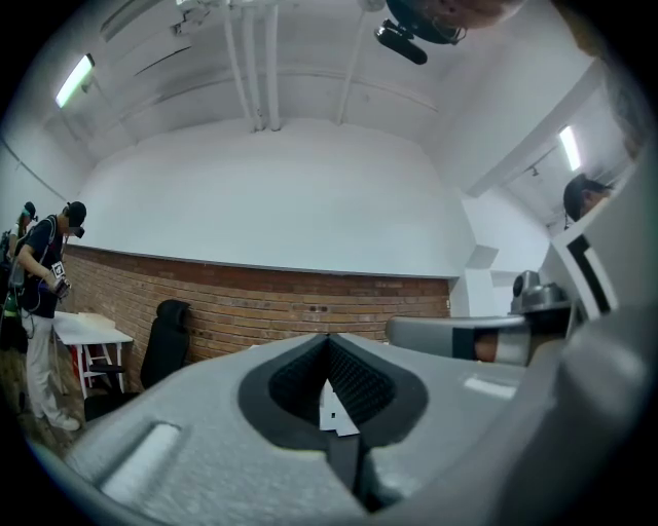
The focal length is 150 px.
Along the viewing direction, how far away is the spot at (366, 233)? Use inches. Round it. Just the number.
40
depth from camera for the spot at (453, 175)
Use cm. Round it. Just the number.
114
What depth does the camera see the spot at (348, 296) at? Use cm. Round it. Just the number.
101
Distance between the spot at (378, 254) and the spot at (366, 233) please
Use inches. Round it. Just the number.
6
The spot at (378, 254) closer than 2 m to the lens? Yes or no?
yes
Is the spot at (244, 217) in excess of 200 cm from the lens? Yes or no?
no
